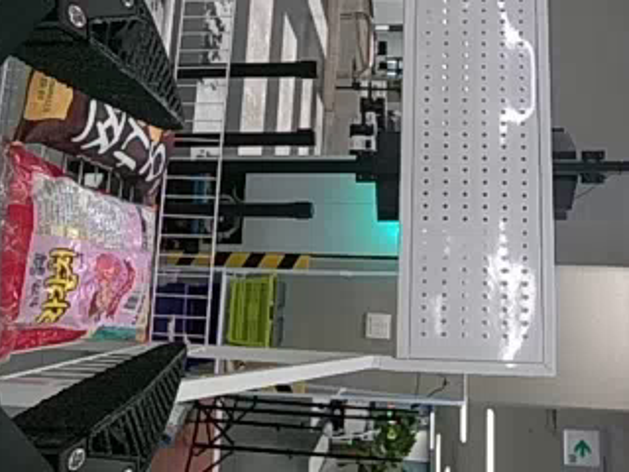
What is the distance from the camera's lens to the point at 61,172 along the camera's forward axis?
0.410 metres

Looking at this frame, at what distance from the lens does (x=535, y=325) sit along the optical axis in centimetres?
48.5

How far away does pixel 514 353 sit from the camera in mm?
486

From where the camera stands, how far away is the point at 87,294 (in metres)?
0.409

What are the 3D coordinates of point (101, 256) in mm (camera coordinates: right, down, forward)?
(-203, 20, 429)

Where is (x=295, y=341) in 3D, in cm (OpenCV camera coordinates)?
(-9.1, 54.8, 224.2)

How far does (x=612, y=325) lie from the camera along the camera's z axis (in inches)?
75.88

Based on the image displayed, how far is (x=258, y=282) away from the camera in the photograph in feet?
6.501

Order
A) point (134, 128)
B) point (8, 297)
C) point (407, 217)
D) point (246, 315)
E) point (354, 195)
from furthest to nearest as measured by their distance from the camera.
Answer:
point (354, 195)
point (246, 315)
point (407, 217)
point (134, 128)
point (8, 297)

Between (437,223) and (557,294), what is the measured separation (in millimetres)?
1834

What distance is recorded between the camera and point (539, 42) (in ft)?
1.773

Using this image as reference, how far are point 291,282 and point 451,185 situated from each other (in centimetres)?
181.1

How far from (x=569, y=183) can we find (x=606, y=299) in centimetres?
90.7

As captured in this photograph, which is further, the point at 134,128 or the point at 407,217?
the point at 407,217

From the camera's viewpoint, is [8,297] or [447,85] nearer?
[8,297]

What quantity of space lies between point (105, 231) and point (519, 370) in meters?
0.478

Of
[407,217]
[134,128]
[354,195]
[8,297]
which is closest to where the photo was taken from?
[8,297]

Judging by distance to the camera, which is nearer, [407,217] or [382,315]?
[407,217]

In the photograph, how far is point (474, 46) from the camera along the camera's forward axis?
1.817 ft

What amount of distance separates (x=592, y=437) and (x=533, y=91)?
3030mm

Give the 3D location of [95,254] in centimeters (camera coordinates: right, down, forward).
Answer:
(-20.5, 1.8, 42.2)

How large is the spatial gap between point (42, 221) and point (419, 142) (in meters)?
0.417

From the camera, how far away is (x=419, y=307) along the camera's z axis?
515 mm
